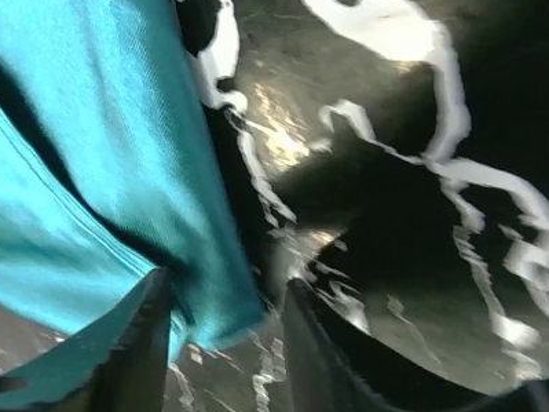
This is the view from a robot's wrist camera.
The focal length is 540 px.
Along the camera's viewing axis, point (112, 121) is 14.5 centimetres out.
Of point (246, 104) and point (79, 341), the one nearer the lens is point (79, 341).
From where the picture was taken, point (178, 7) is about 13.1 centimetres away.
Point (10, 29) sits 15.0 centimetres from the camera.
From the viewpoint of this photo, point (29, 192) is 17.7 centimetres away.
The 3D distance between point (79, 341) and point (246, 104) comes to 6.9 centimetres.
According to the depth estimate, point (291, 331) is 13.5 centimetres from the camera.
